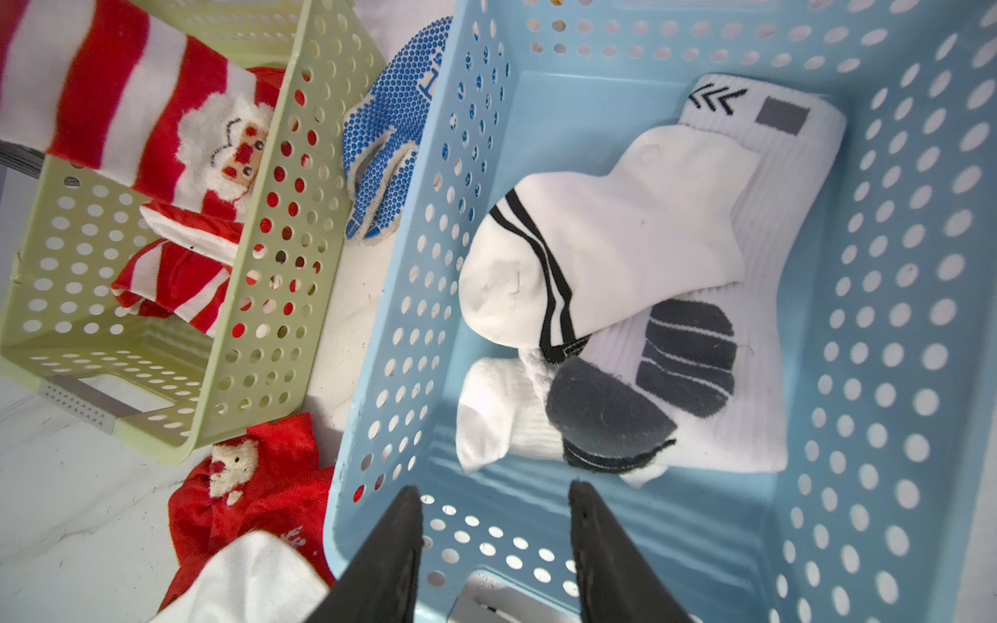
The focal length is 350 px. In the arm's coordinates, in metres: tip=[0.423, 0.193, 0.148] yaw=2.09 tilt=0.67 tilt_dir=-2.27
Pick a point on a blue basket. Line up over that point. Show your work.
Blue basket: at (889, 323)
Going straight down, the gripper lands at: (545, 432)
Gap right in the image ≈ 0.141 m
Gap up in the image ≈ 0.051 m
Image right, in the arm's axes = (cos(yaw), sin(yaw)) = (cos(2.09), sin(2.09)) = (-0.496, 0.868)
Image up, in the arm's axes = (-sin(yaw), cos(yaw)) = (-0.868, -0.496)
Move = gap right × image right + gap up × image up = 0.141 × (-0.496, 0.868) + 0.051 × (-0.868, -0.496) = (-0.114, 0.097) m
New position = tip + move = (0.423, 0.193) + (-0.114, 0.097) = (0.309, 0.290) m
Distance to move = √((-0.114)² + 0.097²) = 0.150 m
Already lined up (within 0.02 m)? 0.150 ≥ 0.02, so no
